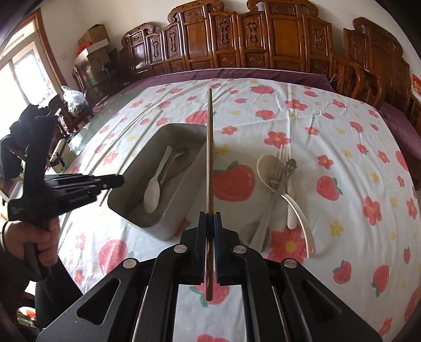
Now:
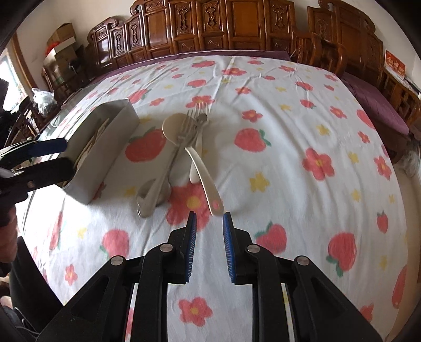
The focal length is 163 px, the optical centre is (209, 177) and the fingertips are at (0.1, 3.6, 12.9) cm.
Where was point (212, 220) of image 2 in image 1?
[306, 261]
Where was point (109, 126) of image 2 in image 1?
[195, 156]
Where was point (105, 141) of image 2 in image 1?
[192, 174]
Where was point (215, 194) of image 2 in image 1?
[311, 240]
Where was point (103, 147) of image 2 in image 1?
[190, 181]
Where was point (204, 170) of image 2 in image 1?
[304, 220]
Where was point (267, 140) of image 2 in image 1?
[339, 188]
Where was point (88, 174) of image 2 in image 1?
[174, 211]
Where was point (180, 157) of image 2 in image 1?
[276, 202]
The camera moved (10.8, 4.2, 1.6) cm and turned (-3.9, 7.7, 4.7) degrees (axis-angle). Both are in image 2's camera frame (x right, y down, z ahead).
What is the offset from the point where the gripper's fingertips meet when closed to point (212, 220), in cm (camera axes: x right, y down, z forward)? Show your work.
Match in image 1: (306, 261)
Lens distortion: too large to triangulate
Depth: about 17.3 cm
Right of the camera = (x - centre x) * depth / focal length = (212 - 209) * 17.3 / 163 = 0.3 cm
Down from the camera = (y - centre y) * depth / focal length = (220 - 177) * 17.3 / 163 = 4.6 cm
Offset = (right, down, depth) - fingertips = (0.3, 4.6, 17.3) - (0.1, 3.6, 12.9) = (0.2, 1.0, 4.4) cm
If I closed now, would that point be between the fingertips? no
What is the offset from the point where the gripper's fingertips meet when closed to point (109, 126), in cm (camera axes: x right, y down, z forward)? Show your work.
Match in image 1: (195, 156)
Lens distortion: too large to triangulate
Depth: about 21.7 cm
Right of the camera: about -16.2 cm
Down from the camera: about -8.3 cm
Offset = (right, down, depth) - fingertips = (-16.2, -8.3, 21.7) - (0.1, 3.6, 12.9) = (-16.3, -11.9, 8.8) cm
If I closed now, would that point be between the fingertips? no
